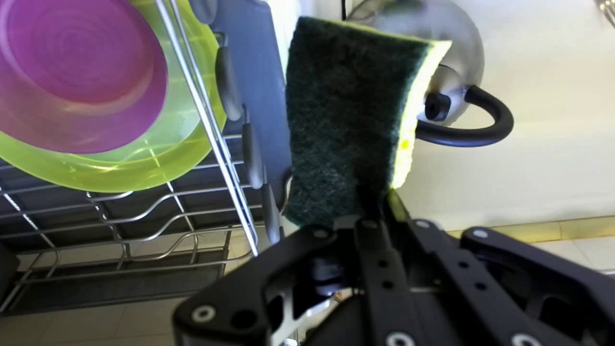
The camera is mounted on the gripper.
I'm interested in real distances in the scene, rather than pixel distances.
> Measure the straight-line distance from pixel x=522, y=286 to pixel x=217, y=261.
0.342 m.
> Measure the straight-line distance from pixel x=397, y=196 to pixel x=523, y=96.
0.516 m.
> Measure the straight-line distance from pixel x=438, y=94 to pixel x=54, y=290.
0.491 m.
> Range to pixel x=523, y=96?
0.555 m.
> Compute the depth difference, pixel x=438, y=94 minus pixel x=397, y=196.
0.239 m.
> Compute the depth of pixel x=217, y=261 in camera coordinates.
0.398 m.
